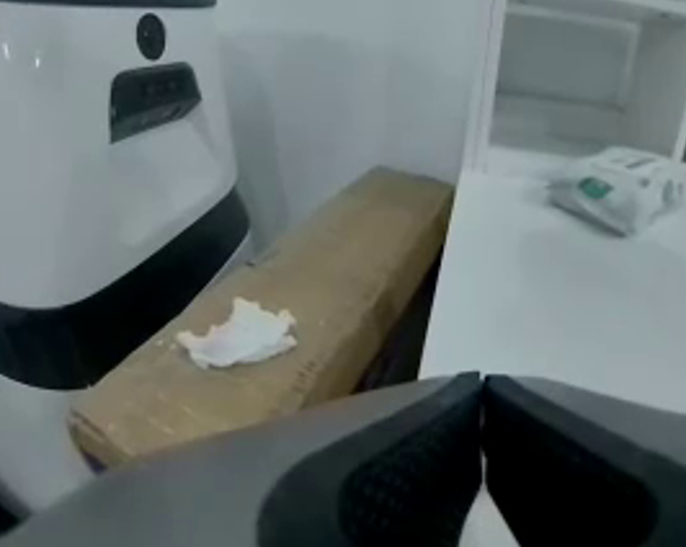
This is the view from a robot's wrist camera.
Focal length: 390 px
Operator: Report the depth value at the spot at [537, 344]. I need it in inches. Answer in JSON.
Robot: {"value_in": 8.9}
Operator: Tell me: the spot at [364, 254] or the spot at [377, 153], which is nearer the camera? Answer in JSON.
Robot: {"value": "spot at [364, 254]"}
Operator: Would you say the spot at [674, 447] sits under 0.9 inches away from the camera? Answer in JSON.
Robot: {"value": false}
